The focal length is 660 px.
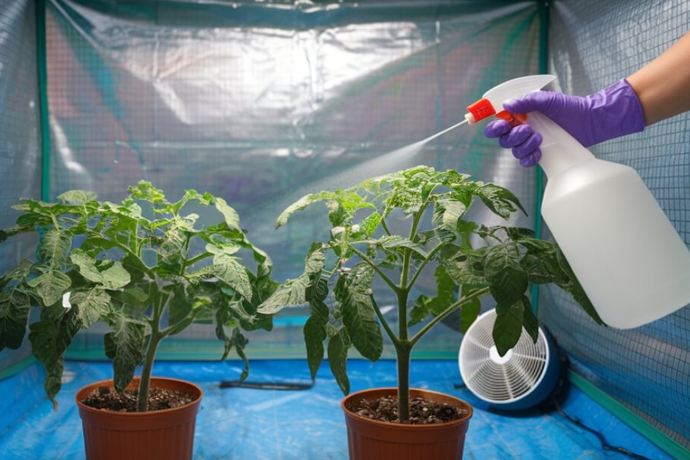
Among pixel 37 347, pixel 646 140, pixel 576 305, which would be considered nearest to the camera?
pixel 37 347

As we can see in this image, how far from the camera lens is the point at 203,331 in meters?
2.88

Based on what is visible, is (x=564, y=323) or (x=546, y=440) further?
(x=564, y=323)

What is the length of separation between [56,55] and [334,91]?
119cm

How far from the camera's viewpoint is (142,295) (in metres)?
1.66

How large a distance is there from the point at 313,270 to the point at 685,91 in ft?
2.59

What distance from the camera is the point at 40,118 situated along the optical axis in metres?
2.76

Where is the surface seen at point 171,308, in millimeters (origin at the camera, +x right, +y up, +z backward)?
(-459, -208, -1746)

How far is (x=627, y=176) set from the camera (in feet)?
3.57

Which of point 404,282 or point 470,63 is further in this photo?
point 470,63

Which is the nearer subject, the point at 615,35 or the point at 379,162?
the point at 615,35

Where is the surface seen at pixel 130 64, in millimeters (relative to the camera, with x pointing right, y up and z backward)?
(-913, 705, -2808)

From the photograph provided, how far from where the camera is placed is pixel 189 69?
2824 mm

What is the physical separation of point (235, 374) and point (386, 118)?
4.17ft

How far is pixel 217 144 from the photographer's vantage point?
2847 millimetres

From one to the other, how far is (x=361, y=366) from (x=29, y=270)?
1.67 m

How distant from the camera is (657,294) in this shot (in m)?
1.06

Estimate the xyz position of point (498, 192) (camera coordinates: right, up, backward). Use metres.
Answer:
(0.34, 0.08, -1.49)

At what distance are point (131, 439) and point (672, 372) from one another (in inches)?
59.7

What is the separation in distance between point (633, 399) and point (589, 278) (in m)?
1.26

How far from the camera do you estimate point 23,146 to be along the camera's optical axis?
2.59 metres

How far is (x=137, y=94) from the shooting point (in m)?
2.81

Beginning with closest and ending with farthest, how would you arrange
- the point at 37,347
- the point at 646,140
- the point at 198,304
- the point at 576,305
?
the point at 37,347 < the point at 198,304 < the point at 646,140 < the point at 576,305
